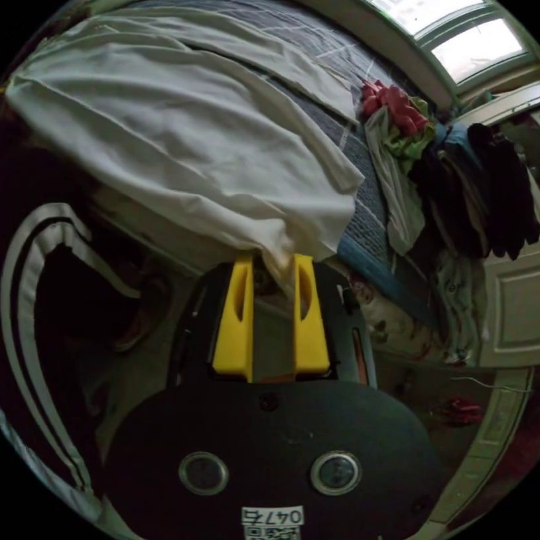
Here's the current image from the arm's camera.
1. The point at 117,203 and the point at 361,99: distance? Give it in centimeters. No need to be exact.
63
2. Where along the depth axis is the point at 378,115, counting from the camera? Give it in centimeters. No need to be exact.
29
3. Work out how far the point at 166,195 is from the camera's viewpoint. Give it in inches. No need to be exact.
5
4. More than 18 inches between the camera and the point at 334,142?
Nope.
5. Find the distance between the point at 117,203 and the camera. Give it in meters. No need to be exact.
0.14
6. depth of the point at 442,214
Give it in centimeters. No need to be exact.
32
